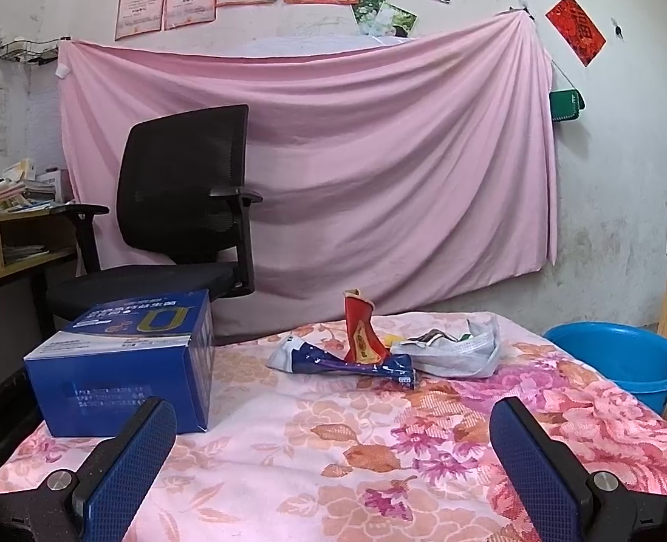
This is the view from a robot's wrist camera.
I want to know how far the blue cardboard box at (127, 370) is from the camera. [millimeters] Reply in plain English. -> From the viewpoint of this photo, the blue cardboard box at (127, 370) is 237 millimetres away.
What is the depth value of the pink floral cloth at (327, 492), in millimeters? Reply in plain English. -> The depth of the pink floral cloth at (327, 492) is 182 millimetres.
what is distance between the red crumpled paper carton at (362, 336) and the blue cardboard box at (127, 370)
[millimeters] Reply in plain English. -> A string stretched from the red crumpled paper carton at (362, 336) to the blue cardboard box at (127, 370) would measure 226 millimetres.
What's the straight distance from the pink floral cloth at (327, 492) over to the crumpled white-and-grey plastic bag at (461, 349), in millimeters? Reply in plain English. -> The vector from the pink floral cloth at (327, 492) to the crumpled white-and-grey plastic bag at (461, 349) has a length of 196 millimetres.
